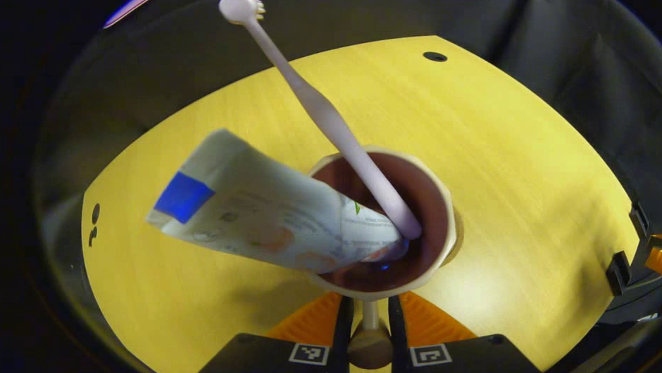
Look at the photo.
What's the camera's distance to the brown-lined cup located at (430, 211)?
Options: 5 centimetres | 11 centimetres
11 centimetres
How much extra depth does the surface at (475, 124) have over the surface at (194, 283)?
Options: 7 centimetres | 5 centimetres
5 centimetres
Determine whether the surface at (231, 53) or the surface at (542, 94) is closer to the camera.
Options: the surface at (542, 94) | the surface at (231, 53)
the surface at (231, 53)
